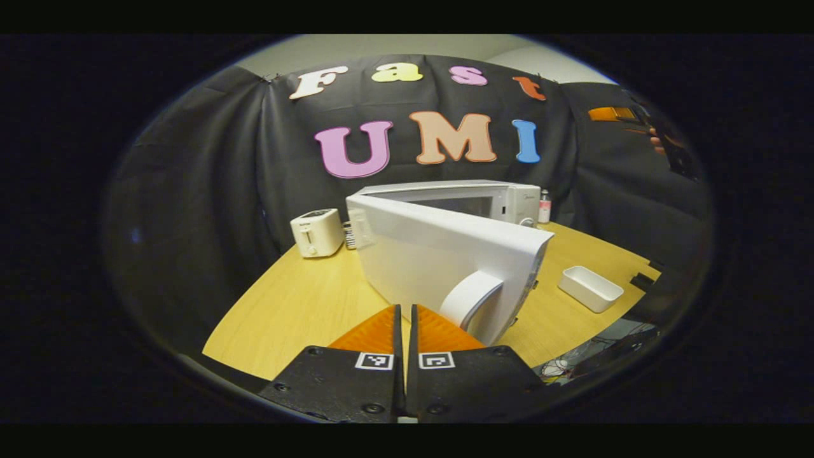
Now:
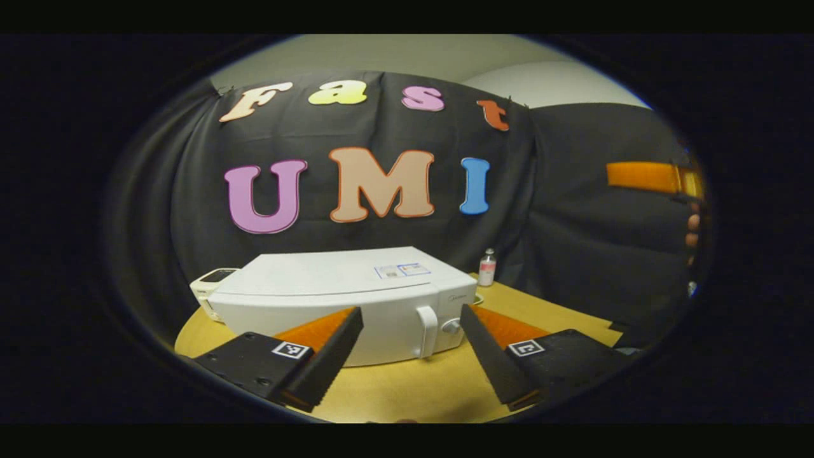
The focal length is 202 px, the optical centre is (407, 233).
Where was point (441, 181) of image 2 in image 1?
[499, 136]
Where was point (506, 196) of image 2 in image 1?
[554, 150]
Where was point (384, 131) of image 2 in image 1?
[446, 100]
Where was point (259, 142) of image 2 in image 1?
[342, 110]
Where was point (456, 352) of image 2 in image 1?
hidden
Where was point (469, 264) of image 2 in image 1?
hidden
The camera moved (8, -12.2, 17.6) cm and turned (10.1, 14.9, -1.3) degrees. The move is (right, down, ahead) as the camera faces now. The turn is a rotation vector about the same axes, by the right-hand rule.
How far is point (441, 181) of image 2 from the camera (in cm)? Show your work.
Same point in image 1: (499, 136)
Lens distortion: too large to triangulate
Depth ≈ 72.6 cm
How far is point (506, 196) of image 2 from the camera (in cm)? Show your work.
Same point in image 1: (554, 150)
Lens distortion: too large to triangulate
Depth ≈ 75.2 cm
